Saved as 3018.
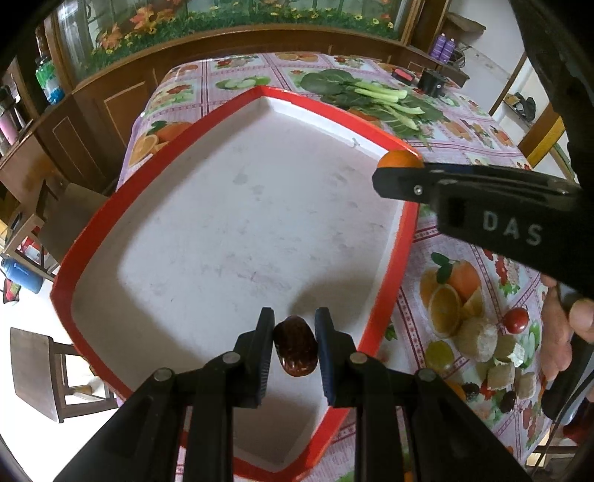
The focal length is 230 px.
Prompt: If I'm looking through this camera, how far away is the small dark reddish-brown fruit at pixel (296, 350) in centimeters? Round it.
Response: 10 centimeters.

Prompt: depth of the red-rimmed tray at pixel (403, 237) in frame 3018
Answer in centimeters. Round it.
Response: 15 centimeters.

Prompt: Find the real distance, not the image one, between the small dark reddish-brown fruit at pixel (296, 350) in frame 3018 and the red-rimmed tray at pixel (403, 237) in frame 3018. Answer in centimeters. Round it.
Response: 11 centimeters.

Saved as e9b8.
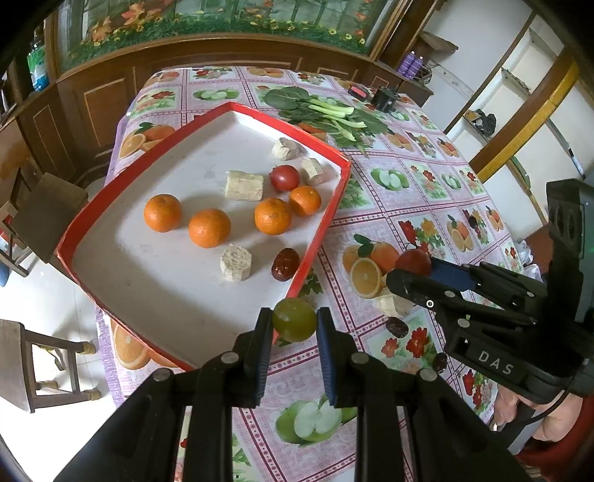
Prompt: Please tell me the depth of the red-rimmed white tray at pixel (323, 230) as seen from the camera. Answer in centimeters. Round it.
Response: 21 centimeters.

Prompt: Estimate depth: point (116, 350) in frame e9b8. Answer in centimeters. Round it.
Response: 14 centimeters.

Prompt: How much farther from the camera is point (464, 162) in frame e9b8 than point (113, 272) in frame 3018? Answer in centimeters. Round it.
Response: 37 centimeters.

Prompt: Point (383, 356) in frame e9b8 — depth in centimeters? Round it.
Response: 21 centimeters.

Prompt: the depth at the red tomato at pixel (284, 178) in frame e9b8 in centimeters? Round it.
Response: 23 centimeters.

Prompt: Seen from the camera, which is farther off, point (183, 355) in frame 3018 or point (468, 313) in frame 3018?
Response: Point (468, 313) in frame 3018.

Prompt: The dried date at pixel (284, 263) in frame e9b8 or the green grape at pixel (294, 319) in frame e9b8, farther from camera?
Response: The dried date.

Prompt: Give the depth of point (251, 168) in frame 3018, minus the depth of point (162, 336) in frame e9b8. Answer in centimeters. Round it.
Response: 4 centimeters.

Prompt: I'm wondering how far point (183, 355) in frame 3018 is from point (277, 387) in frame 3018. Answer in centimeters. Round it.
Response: 6 centimeters.

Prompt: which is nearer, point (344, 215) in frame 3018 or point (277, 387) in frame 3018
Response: Point (277, 387) in frame 3018.

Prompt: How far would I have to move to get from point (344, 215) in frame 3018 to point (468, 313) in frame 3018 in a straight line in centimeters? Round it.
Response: 15 centimeters.

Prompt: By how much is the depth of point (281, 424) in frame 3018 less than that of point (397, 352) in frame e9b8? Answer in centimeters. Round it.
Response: 10 centimeters.

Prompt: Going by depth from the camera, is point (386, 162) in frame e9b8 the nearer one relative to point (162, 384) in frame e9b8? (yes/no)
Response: No.

